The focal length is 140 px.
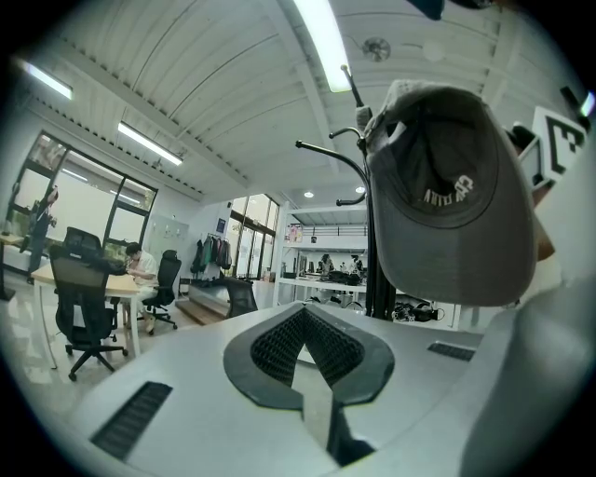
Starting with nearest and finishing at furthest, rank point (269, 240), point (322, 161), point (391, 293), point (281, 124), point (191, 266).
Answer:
1. point (391, 293)
2. point (281, 124)
3. point (322, 161)
4. point (191, 266)
5. point (269, 240)

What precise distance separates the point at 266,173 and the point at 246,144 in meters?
0.746

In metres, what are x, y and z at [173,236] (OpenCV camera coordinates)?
(-2.959, -0.049, 2.626)

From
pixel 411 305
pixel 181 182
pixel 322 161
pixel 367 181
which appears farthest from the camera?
pixel 181 182

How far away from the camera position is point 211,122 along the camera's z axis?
1.353 meters

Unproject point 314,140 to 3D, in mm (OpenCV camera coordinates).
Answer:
(185, -1329, 1672)

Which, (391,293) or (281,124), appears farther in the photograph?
(281,124)

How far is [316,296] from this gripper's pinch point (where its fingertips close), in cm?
221.6

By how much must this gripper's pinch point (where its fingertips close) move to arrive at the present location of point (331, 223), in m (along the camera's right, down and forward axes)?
(0.432, -0.272, 1.882)

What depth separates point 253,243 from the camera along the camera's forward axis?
445.2 centimetres

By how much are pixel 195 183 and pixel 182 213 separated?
2.608ft

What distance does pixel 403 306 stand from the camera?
4.269ft

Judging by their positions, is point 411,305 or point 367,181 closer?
point 367,181

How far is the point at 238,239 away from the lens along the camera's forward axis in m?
4.195

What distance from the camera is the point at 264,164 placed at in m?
2.250

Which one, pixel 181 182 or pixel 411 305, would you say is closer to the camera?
pixel 411 305

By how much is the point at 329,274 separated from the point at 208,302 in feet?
8.220

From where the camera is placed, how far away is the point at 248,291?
1.489 metres

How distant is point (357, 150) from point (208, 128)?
6.966 ft

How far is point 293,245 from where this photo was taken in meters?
1.602

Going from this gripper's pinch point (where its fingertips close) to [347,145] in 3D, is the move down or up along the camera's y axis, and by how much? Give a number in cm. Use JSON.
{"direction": "up", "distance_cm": 133.7}

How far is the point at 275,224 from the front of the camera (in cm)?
484.0

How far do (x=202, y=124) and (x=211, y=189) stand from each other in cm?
193.1

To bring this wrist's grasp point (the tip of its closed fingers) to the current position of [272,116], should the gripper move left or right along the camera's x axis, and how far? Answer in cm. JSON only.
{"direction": "left", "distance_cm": 34.4}

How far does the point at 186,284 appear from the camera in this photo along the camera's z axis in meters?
2.995

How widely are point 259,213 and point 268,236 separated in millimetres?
826

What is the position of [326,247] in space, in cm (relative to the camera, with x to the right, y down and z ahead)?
(28.5, 10.1, 153.3)
